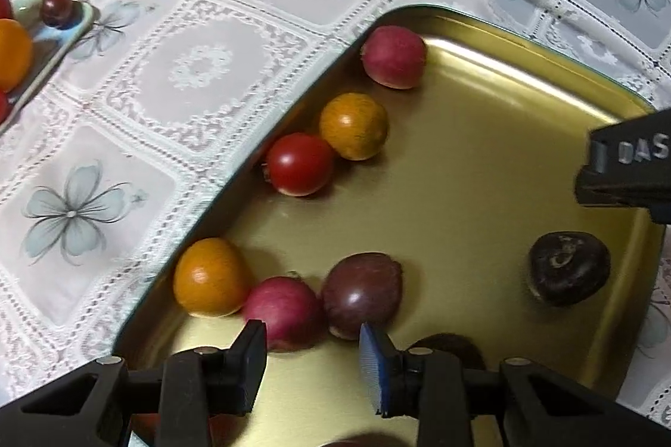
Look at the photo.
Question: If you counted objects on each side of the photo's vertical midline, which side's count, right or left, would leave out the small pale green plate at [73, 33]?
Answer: right

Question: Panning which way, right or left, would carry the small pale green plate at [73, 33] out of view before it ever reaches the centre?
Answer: right

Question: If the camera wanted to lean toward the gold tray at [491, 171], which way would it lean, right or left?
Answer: right

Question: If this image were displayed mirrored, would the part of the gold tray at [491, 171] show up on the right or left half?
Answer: left

